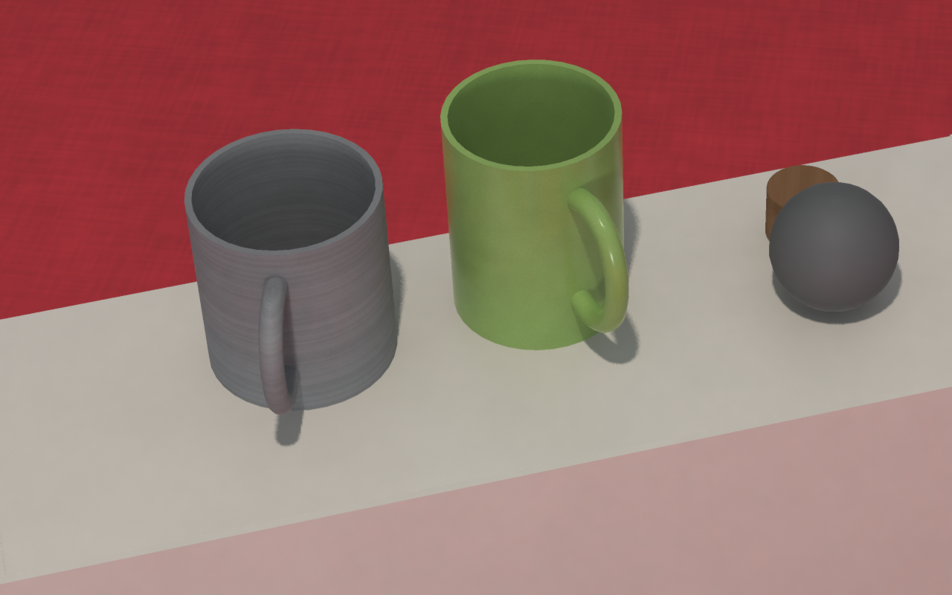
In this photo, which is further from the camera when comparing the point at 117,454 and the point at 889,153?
the point at 889,153

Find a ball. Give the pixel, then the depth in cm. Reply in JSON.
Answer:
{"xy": [834, 246], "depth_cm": 111.9}

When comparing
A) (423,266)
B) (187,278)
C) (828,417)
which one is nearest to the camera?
(828,417)

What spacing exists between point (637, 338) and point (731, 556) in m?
0.105

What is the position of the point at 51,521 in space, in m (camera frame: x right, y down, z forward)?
(-0.176, 0.093, 1.086)

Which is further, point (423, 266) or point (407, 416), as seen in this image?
point (423, 266)

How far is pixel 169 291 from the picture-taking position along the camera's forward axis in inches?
46.87

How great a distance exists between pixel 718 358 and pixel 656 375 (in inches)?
1.16

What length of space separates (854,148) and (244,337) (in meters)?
0.886

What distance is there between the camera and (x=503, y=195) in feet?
3.586

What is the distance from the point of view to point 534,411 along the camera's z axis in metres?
1.120

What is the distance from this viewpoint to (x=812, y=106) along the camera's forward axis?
1939 millimetres

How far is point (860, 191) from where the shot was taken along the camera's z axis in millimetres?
1136

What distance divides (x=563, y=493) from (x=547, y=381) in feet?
0.180

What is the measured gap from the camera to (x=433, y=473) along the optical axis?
1.096 metres

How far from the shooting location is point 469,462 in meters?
1.099

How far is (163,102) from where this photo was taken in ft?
6.504

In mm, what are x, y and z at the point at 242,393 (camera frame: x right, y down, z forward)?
(-101, 42, 1132)
